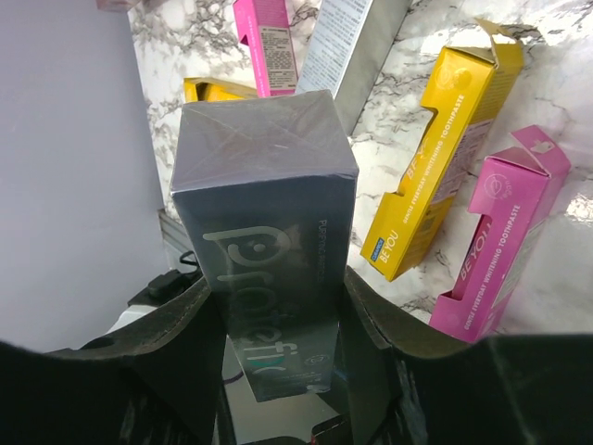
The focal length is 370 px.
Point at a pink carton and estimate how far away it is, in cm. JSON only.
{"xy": [262, 19], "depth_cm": 31.3}
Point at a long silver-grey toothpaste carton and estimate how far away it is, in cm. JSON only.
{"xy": [266, 171], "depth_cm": 8.2}
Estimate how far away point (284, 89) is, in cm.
33.0
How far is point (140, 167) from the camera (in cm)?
74.6
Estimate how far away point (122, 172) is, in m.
0.73
